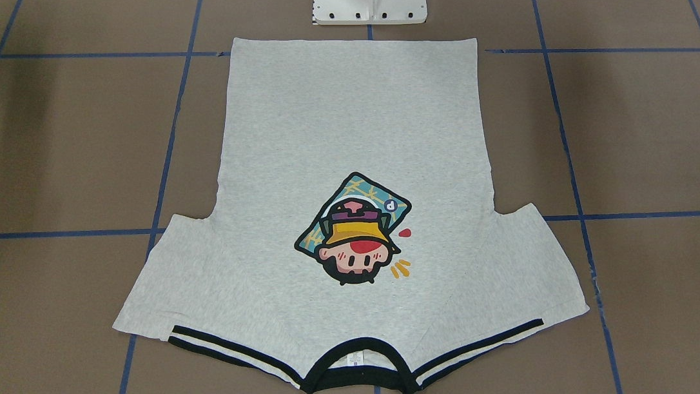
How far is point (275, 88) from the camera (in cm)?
94.6
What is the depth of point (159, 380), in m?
0.708
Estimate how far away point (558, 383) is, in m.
0.731
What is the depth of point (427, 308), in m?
0.773
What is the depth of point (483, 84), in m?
0.971
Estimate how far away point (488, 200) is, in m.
0.853
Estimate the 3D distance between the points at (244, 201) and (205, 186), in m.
0.085
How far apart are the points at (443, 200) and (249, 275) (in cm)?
37.6
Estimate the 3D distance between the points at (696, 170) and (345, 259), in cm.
73.4
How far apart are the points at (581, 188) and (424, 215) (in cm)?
31.9
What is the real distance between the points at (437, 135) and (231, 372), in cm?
56.3
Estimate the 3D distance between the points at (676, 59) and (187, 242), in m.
1.111
